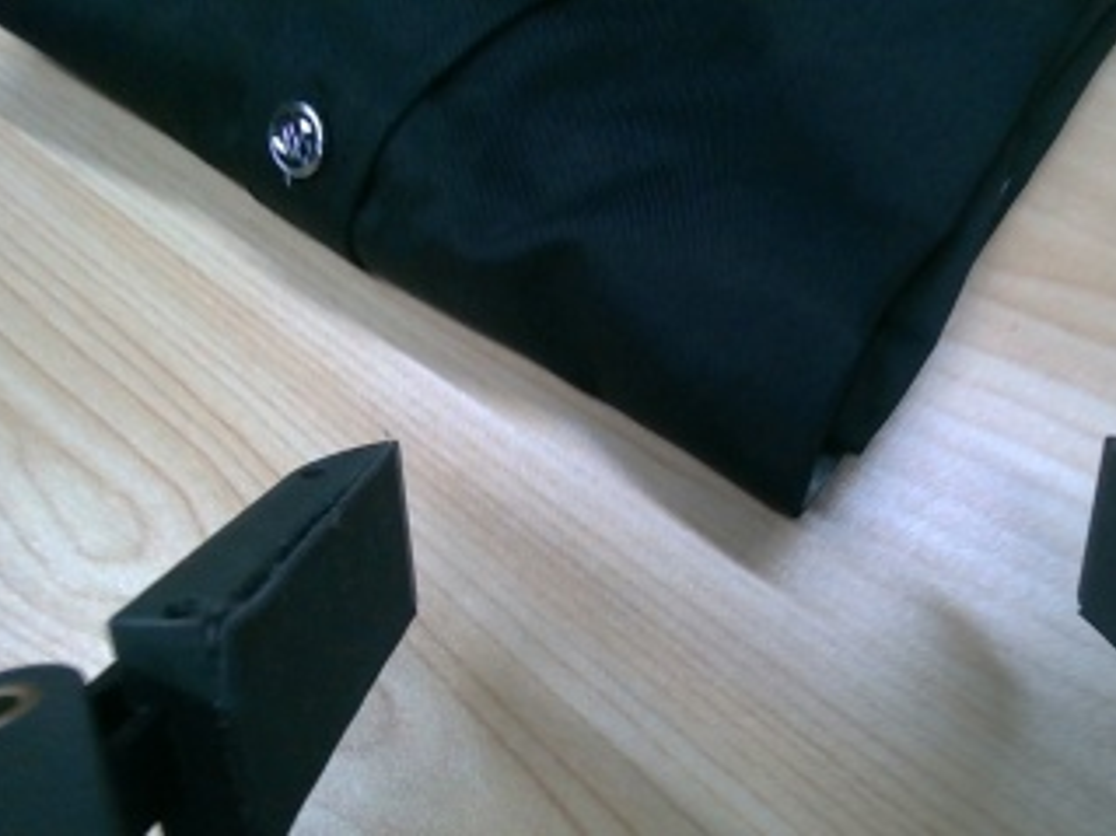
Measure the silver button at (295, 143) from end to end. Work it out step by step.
Actual size ~ 1.2 cm
Endpoints: (295, 103), (295, 180)
Size in the image = 180 - 103 = 77 px
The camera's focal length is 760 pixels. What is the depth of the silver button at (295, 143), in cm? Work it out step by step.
Depth = focal length * actual size / size in the image = 760 * 1.2 / 77 = 11.8 cm
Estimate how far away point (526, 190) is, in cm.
11.9
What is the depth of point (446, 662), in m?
0.110
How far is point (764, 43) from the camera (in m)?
0.139
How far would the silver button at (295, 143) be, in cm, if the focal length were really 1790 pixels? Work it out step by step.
Depth = focal length * actual size / size in the image = 1790 * 1.2 / 77 = 27.9 cm
